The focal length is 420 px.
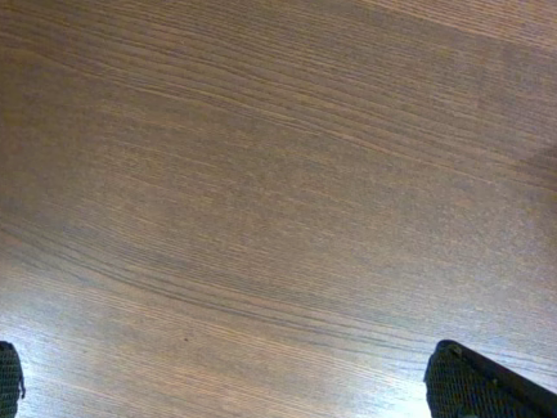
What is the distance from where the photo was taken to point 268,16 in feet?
1.07

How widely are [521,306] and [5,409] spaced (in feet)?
1.27

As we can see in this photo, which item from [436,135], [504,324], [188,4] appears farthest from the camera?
[504,324]

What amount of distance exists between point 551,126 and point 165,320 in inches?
13.72

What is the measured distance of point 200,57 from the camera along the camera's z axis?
328 mm

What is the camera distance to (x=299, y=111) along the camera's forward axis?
0.34 metres

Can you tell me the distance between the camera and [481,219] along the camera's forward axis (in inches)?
14.02

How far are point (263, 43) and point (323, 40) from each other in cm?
4.7

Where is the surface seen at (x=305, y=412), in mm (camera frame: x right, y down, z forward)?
(23, 179, 370)

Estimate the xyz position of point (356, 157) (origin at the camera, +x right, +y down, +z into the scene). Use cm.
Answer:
(6.2, -4.1, 34.5)

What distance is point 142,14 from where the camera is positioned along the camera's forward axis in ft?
1.06

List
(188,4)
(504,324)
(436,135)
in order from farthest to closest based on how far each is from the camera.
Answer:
(504,324) → (436,135) → (188,4)

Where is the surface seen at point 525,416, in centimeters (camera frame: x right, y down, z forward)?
(3.9, 3.3, 7.0)

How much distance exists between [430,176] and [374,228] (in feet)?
0.20

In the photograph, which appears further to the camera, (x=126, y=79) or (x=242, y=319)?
(x=242, y=319)

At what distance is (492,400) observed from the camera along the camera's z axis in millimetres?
78

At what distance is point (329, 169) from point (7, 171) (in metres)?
0.27

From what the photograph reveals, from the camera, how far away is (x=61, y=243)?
0.34m

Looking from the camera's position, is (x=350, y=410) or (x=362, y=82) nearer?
(x=362, y=82)

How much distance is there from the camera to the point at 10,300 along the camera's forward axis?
344 mm

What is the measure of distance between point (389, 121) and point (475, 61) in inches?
3.08

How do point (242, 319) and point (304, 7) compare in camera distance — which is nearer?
point (304, 7)

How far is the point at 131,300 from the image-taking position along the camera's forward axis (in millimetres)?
349
